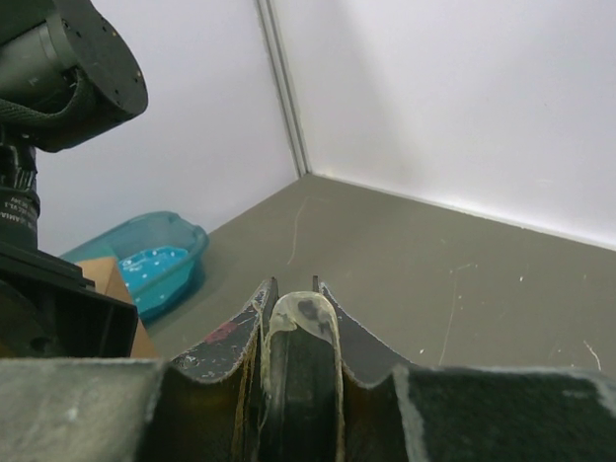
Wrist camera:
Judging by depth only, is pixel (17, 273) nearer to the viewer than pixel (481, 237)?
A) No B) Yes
B)
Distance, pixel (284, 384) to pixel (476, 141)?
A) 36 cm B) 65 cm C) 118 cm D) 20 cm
B)
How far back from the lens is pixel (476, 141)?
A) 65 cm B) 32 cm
A)
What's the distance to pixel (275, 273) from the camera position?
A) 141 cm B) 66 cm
B)
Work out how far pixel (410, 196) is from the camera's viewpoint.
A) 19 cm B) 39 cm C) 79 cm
C)
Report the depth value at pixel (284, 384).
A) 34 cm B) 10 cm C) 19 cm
B)
